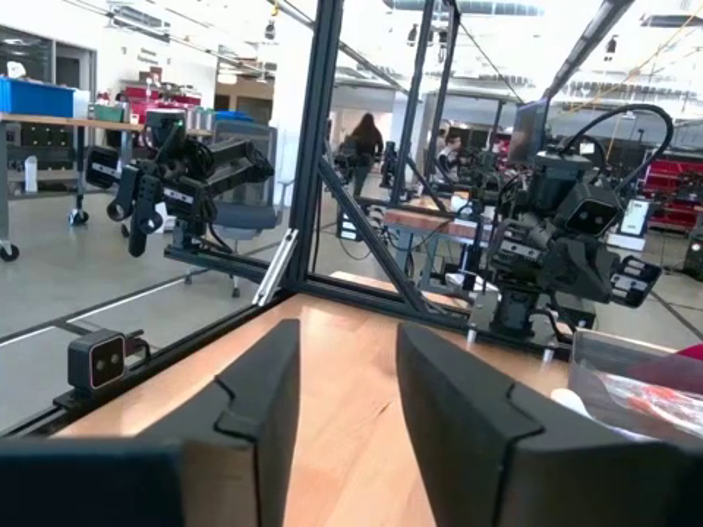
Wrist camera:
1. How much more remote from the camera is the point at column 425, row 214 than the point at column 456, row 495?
Behind the point at column 456, row 495, at a greater camera distance, sits the point at column 425, row 214, by 2.08 m.
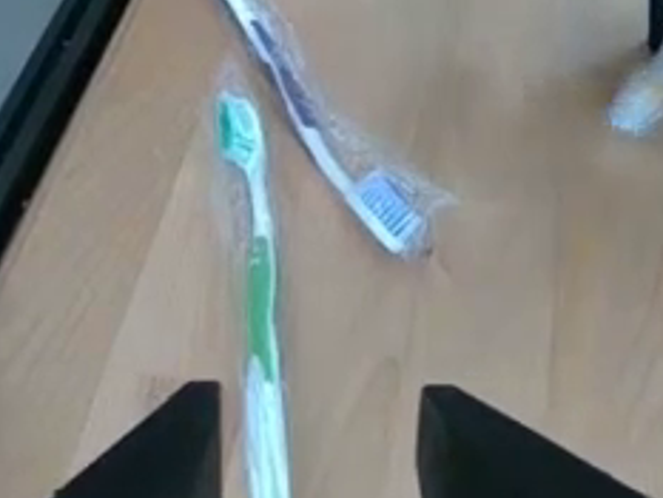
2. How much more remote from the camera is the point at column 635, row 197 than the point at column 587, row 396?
Behind the point at column 587, row 396, at a greater camera distance, sits the point at column 635, row 197, by 0.06 m.
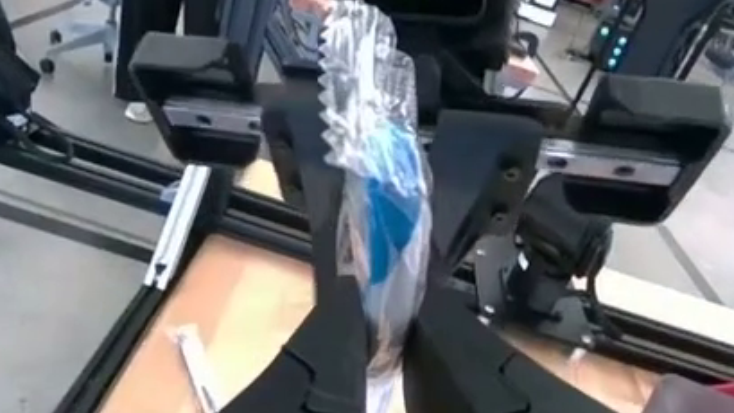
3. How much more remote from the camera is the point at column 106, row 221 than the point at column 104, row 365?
Behind the point at column 104, row 365, at a greater camera distance, sits the point at column 106, row 221, by 1.42 m.
